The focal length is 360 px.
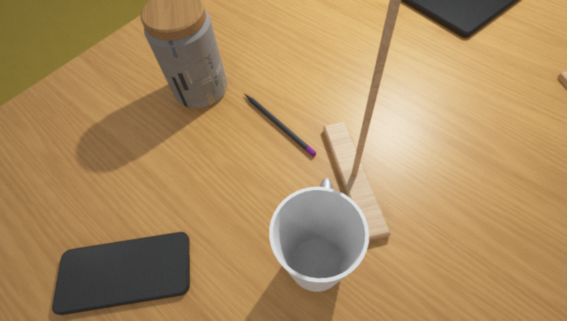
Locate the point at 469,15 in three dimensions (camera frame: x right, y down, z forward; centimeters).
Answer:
(29.3, -22.8, 56.5)

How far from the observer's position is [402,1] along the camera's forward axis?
60.9 centimetres

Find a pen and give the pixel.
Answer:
(281,126)

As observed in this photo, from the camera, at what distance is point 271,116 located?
19.29 inches

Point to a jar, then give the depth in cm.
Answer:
[185,50], 42.0 cm

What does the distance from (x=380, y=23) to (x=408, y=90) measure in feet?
0.48

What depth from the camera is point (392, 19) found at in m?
0.24

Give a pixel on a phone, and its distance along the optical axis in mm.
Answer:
[122, 273], 390 mm

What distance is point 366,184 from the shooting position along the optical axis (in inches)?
16.70

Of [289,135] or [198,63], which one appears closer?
[198,63]

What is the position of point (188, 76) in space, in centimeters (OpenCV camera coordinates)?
(-12.1, -10.6, 45.4)

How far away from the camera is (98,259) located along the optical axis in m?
0.40

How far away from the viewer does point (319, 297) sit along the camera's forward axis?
374 mm

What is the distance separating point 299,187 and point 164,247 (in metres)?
0.17

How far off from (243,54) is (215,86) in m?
0.10

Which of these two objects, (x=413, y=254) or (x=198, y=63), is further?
(x=198, y=63)

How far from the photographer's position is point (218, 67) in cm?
48.1

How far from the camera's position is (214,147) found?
478 millimetres

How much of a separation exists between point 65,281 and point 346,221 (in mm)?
310

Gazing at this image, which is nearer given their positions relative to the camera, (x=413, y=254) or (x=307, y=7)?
(x=413, y=254)

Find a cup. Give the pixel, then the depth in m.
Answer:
[318, 237], 0.398 m
